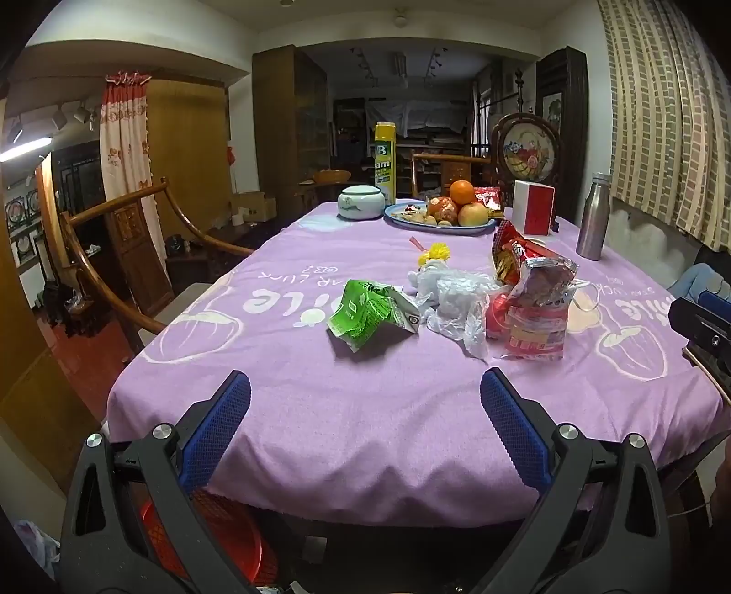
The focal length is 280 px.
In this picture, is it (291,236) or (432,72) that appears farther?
(432,72)

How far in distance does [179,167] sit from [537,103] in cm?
291.0

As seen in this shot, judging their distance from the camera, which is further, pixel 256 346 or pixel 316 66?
pixel 316 66

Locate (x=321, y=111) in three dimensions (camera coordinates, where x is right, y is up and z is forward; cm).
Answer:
(-54.4, 217.1, 285.7)

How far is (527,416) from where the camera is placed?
7.4cm

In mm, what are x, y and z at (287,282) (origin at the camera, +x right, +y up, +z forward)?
(-126, 16, 439)

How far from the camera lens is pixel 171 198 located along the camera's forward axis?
93.7 cm

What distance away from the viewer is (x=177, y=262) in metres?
1.565

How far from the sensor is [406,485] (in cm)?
16.0

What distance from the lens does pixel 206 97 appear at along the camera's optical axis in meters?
1.682

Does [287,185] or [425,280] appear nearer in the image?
[425,280]

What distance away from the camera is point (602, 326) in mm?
302

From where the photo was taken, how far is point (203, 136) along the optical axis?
1.812m

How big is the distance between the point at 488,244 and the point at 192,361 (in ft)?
1.994

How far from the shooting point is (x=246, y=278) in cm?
44.8

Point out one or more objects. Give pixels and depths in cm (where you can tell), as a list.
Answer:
- yellow can (384, 160): 79.2 cm
- purple cloth (365, 434): 19.4 cm
- fruit plate (441, 219): 70.8 cm
- red basket (219, 534)
- white lidded jar (361, 201): 75.4 cm
- steel bottle (594, 217): 49.5 cm

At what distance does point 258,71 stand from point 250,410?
9.273ft

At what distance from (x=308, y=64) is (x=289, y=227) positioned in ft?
8.621
